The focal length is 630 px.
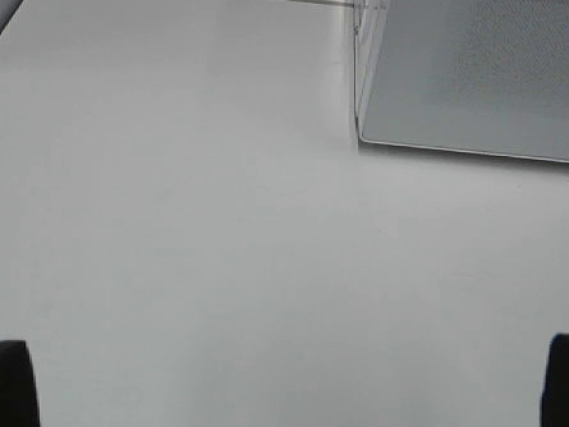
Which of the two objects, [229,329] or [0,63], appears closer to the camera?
[229,329]

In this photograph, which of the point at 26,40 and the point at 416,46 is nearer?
the point at 416,46

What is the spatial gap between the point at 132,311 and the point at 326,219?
0.16 m

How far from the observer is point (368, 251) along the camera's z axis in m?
0.46

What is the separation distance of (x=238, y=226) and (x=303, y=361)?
12.0 centimetres

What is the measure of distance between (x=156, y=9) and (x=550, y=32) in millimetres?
401

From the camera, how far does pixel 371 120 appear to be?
1.640 feet

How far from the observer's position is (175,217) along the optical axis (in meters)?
0.47

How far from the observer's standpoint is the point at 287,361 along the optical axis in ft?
1.31

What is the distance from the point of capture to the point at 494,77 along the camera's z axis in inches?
18.04

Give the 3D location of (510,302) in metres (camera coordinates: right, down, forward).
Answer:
(0.156, 0.061, 0.433)

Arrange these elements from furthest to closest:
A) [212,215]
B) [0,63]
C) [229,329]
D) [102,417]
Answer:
[0,63], [212,215], [229,329], [102,417]

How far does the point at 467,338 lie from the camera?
41.5 centimetres

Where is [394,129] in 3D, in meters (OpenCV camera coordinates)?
(0.087, -0.066, 0.500)

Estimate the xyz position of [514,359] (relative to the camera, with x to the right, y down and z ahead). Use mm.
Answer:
(147, 94, 402)

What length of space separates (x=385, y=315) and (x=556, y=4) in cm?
23.2

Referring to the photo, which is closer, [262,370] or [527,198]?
[262,370]

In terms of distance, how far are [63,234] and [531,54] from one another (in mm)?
355

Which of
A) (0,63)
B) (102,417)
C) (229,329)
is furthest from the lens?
(0,63)

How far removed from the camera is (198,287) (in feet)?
1.42

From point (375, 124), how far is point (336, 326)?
173 mm

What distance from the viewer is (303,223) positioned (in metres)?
0.48

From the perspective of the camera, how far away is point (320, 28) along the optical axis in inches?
25.64
